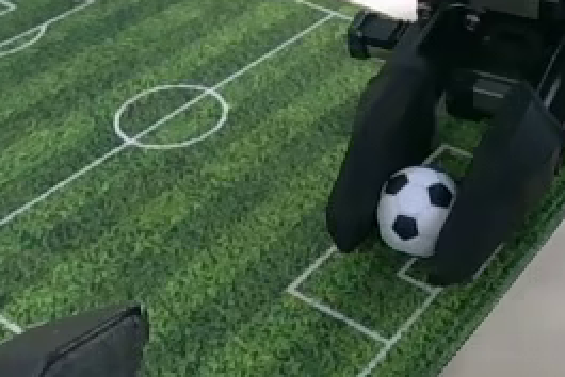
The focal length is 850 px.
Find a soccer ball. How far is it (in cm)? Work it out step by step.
Position in the image: (416, 197)
Edge pixels: (396, 250), (428, 169)
Size in the image = sqrt((428 - 396)**2 + (250 - 169)**2) = 87 px
Physical size ~ 2.1 cm
Distance from the camera = focal length * physical size / size in the image = 850 * 2.1 / 87 = 20.5 cm
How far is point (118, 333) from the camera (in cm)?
9.0
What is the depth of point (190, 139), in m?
0.248
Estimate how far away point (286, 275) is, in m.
0.208
